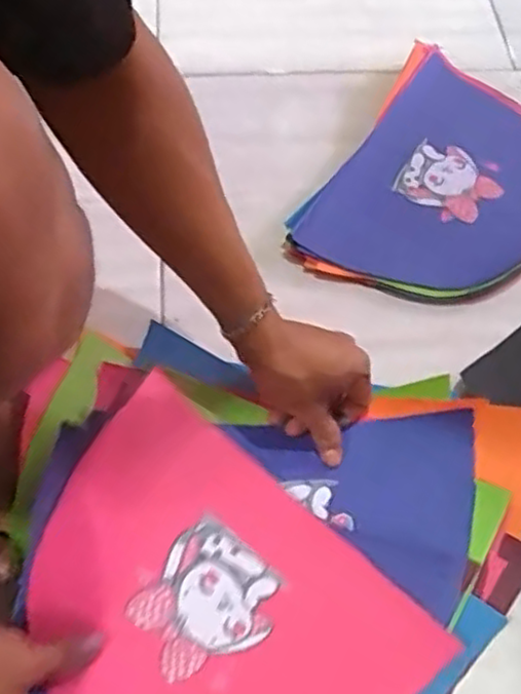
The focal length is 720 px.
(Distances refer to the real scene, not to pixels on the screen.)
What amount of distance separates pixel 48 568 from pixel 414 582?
24.6 cm

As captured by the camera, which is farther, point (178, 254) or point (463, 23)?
point (463, 23)

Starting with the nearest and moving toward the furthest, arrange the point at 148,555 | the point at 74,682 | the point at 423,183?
1. the point at 74,682
2. the point at 148,555
3. the point at 423,183

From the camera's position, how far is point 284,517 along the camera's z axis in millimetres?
525

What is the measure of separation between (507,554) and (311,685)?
0.161 metres

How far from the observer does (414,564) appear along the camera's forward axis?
0.518 m

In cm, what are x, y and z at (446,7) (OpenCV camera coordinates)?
(21.4, -39.0, 79.4)

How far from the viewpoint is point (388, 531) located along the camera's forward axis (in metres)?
0.528

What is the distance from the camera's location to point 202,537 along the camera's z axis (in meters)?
0.516

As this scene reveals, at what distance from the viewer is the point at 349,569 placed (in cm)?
50.8

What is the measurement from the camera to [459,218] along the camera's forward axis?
64.6cm

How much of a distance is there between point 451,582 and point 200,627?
6.91 inches

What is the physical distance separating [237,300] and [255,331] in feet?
0.082

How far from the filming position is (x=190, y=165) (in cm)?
42.7

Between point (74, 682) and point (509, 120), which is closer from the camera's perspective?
point (74, 682)

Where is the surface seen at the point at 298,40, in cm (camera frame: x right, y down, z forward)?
(4.2, -33.2, 76.3)

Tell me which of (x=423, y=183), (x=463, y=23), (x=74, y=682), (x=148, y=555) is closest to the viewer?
(x=74, y=682)

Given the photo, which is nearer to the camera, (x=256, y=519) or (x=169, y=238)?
(x=169, y=238)

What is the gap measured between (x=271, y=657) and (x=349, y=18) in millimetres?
651

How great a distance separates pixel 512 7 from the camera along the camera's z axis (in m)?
0.792

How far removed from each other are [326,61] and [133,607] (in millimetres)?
556

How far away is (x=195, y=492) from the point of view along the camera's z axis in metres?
0.528

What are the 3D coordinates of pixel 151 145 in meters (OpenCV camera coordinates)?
(-0.062, -0.118, 0.420)
